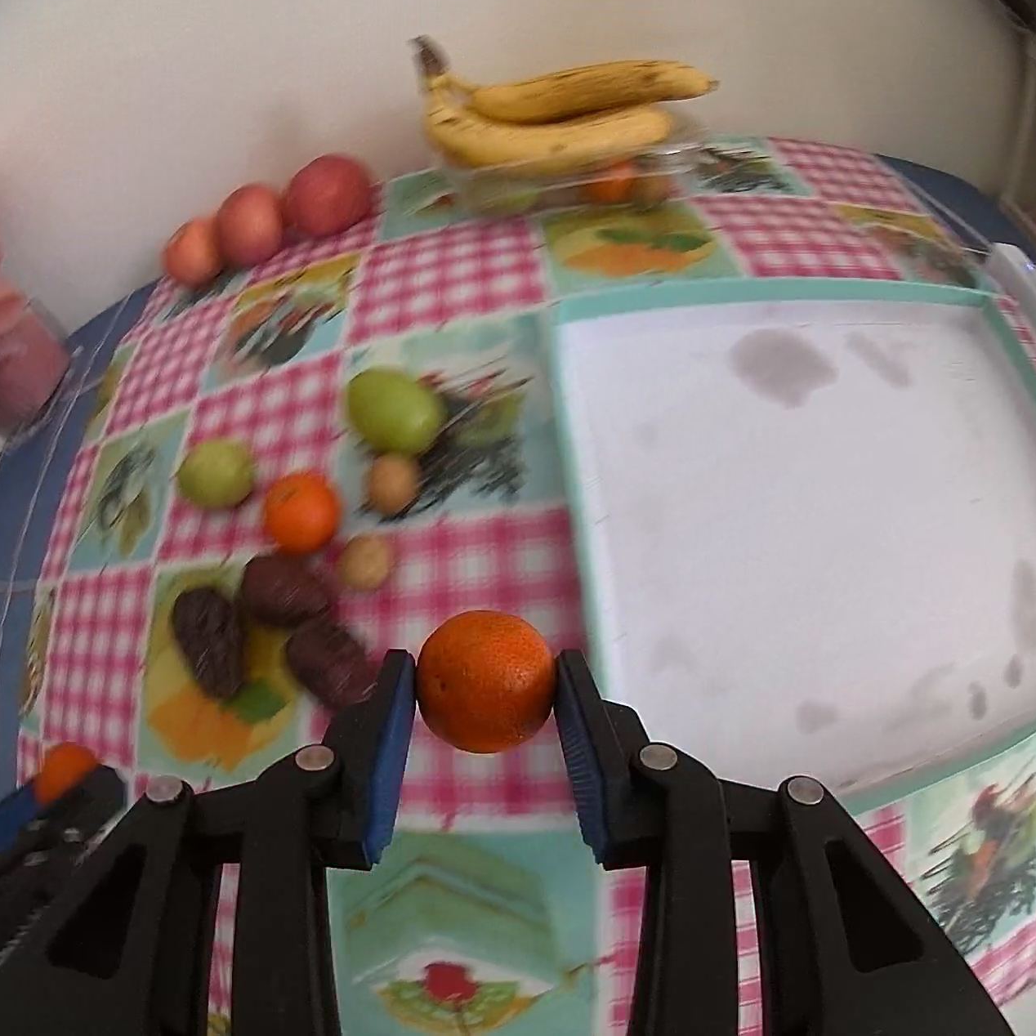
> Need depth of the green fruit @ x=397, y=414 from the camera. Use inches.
8.4
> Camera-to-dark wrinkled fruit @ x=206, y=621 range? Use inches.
7.8
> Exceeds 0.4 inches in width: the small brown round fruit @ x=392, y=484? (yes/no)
yes
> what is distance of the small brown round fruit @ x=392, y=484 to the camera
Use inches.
8.3
